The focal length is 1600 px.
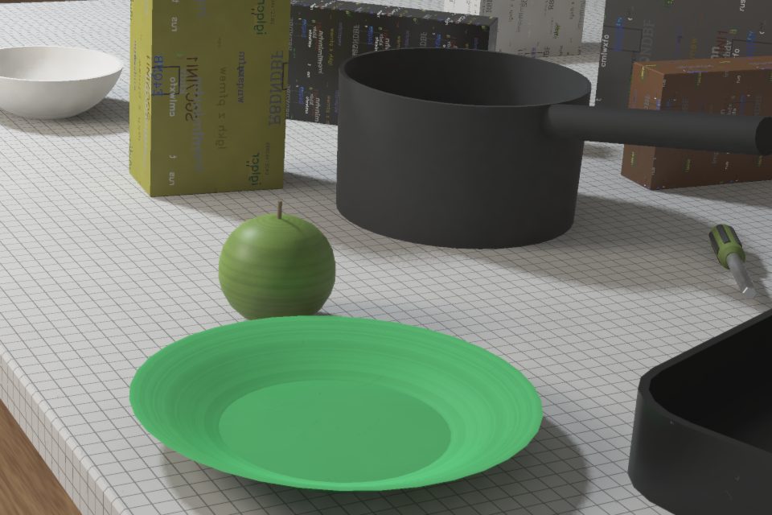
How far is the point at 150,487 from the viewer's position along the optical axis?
70.3 centimetres

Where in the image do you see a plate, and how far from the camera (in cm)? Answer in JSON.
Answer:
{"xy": [335, 403], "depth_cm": 78.7}

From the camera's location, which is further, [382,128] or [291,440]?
[382,128]

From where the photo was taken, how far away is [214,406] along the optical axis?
2.527ft

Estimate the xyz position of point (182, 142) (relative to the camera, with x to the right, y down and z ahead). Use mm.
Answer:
(-139, -78, 1085)

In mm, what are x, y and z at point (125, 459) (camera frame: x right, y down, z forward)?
(-118, 92, 726)

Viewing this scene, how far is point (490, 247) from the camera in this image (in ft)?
3.384

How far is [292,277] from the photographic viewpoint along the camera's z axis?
855mm

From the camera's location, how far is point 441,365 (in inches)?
32.02

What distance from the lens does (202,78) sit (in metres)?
1.076

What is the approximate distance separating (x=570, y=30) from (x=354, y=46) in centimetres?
39.0

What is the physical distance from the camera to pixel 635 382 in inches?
33.20

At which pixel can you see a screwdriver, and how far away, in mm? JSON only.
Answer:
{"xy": [732, 257], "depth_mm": 1006}

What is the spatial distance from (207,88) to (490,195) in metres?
0.211

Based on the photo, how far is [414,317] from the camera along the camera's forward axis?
35.89 inches

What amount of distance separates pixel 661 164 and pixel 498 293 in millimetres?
271

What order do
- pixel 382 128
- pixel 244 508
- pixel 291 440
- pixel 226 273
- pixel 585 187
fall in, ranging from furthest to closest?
pixel 585 187 → pixel 382 128 → pixel 226 273 → pixel 291 440 → pixel 244 508

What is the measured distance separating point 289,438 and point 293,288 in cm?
12.9

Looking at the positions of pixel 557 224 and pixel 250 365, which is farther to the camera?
pixel 557 224
